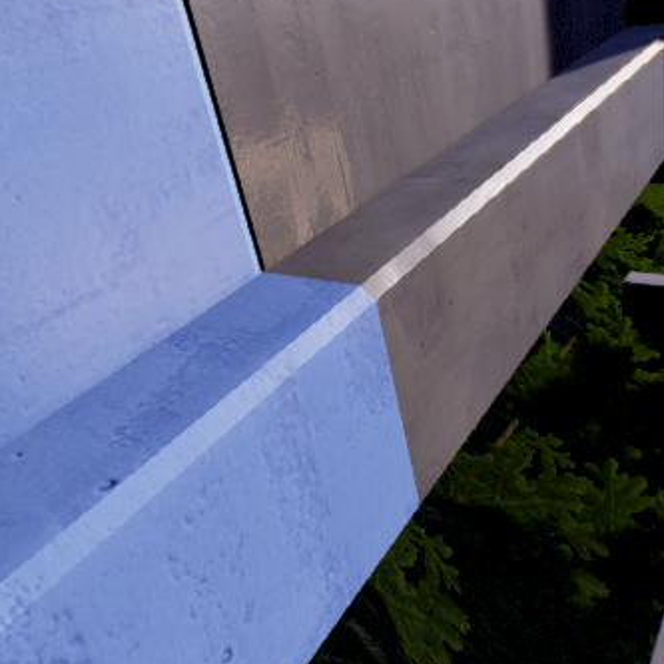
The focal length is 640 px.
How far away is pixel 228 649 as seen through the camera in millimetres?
1808

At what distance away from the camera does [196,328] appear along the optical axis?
2.10m

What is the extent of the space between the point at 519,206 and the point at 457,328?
0.75m

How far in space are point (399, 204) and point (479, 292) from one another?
506 mm

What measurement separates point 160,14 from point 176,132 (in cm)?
35

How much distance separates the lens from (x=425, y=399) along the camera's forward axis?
8.07ft

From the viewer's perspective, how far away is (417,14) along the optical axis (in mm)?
2898

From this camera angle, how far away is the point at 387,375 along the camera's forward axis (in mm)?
2224

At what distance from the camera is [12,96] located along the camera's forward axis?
158cm

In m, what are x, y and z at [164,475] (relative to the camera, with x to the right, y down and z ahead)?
(-0.39, 0.33, 1.55)

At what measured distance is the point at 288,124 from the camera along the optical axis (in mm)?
2348

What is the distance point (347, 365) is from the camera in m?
2.03

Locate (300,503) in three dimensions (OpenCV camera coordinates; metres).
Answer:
(-0.09, 0.49, 1.95)

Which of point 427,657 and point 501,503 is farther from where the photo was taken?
point 501,503

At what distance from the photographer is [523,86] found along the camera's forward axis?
393cm

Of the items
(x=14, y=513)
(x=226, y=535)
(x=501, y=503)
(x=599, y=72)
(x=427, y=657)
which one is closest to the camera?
(x=14, y=513)

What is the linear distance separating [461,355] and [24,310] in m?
1.65

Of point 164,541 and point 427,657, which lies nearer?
point 164,541

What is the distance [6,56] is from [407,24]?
191 cm

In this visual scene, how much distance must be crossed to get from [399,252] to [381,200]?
0.61 m

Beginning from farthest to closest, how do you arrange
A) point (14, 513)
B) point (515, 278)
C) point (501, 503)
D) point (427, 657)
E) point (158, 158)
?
1. point (501, 503)
2. point (427, 657)
3. point (515, 278)
4. point (158, 158)
5. point (14, 513)

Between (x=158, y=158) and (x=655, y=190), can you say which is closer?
(x=158, y=158)

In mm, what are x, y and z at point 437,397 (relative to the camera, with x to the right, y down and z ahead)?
(417, 245, 2535)
